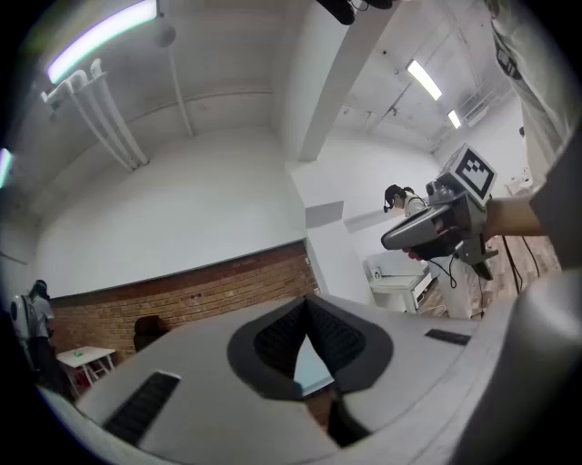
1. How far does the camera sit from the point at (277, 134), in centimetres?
About 150.3cm from the camera.
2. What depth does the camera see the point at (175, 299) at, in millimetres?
902mm, roughly.
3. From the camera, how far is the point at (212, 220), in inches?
Maybe 42.8in.
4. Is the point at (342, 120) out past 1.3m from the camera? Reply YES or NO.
YES
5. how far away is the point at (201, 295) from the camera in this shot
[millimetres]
I'd estimate 984mm.
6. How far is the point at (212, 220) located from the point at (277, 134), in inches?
My estimate is 50.4in.
